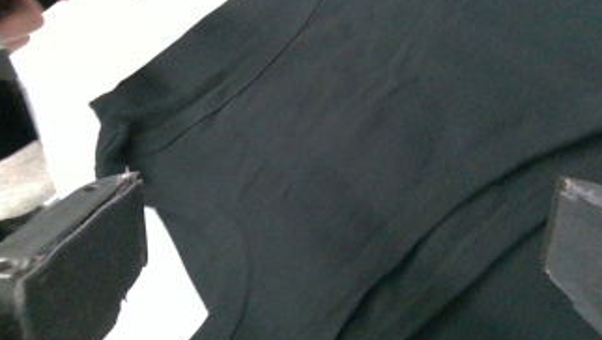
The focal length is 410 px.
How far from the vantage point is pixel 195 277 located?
22.0 centimetres

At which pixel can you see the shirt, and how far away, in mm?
(429,118), 210 mm

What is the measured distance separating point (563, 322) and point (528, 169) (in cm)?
6.4

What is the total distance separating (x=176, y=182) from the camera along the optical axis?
257 millimetres

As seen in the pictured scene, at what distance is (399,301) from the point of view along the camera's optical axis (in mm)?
176

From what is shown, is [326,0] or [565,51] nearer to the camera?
[565,51]

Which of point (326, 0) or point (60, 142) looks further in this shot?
point (60, 142)

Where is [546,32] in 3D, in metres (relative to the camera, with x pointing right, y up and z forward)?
(0.132, 0.074, 0.213)

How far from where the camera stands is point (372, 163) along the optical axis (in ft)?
0.689

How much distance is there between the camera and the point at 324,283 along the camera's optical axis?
19.2cm

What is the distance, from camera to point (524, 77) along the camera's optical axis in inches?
8.05

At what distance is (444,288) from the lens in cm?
17.1

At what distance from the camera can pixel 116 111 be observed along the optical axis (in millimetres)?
313

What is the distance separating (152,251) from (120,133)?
0.352 ft

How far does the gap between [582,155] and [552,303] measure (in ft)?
0.221

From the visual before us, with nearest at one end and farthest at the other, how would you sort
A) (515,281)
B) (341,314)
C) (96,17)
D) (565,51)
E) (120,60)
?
(515,281), (341,314), (565,51), (120,60), (96,17)

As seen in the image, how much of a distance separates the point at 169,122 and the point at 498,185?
0.214 m

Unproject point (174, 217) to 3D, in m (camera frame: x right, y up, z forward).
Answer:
(-0.075, -0.028, 0.244)
